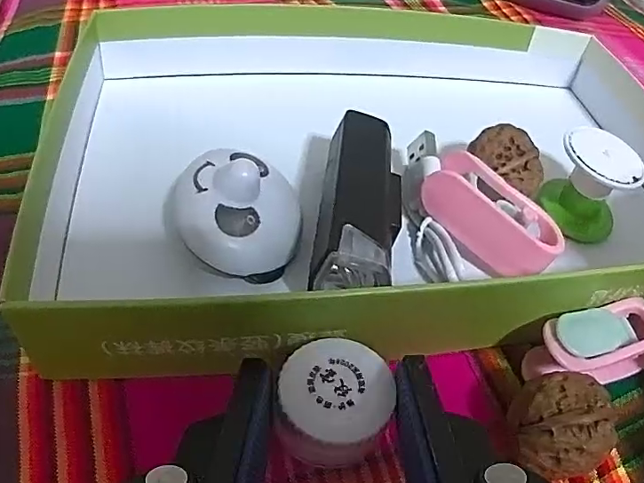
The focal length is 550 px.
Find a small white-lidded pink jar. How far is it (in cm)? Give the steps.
Position in the image: (334, 401)
Edges: (336, 337), (336, 467)
Apparent span = 467 - 337 = 130 px
Physical span ≈ 3.0 cm
Distance from the camera = focal length × physical span / apparent span = 550 × 3.0 / 130 = 12.7 cm
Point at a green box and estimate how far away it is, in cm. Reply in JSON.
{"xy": [173, 331], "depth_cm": 12.0}
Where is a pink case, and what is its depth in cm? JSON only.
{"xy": [497, 213], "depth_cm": 16.0}
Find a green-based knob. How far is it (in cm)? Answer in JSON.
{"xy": [594, 185], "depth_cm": 17.7}
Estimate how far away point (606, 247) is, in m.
0.191
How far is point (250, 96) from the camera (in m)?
0.223
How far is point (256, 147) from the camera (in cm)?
20.2
